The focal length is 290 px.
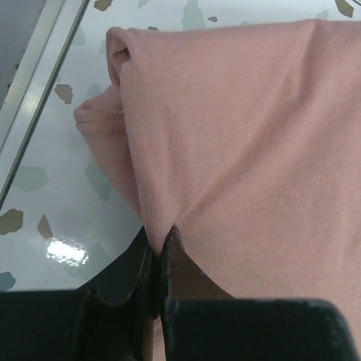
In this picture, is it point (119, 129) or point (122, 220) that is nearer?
point (119, 129)

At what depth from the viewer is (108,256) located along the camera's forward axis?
0.170 metres

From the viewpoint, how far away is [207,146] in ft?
0.471

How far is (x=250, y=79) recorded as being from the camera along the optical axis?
0.490ft

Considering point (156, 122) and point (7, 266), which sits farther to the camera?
point (7, 266)

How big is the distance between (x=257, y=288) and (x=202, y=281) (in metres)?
0.105

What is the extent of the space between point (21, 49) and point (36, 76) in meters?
0.014

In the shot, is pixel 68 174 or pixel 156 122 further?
pixel 68 174

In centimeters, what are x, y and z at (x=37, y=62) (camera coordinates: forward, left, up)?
(15.1, 7.4, 6.1)

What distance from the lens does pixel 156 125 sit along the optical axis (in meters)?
0.118

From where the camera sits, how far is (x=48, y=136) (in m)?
0.157

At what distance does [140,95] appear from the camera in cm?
11.1

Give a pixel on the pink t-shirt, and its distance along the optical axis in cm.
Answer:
[270, 149], 16.7 cm

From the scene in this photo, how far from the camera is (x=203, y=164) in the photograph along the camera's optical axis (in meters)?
0.146

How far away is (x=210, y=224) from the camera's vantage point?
15.9cm

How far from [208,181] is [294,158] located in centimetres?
5.7

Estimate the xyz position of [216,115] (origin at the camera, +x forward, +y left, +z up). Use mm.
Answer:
(142, -17, 31)

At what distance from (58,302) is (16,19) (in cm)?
15.3
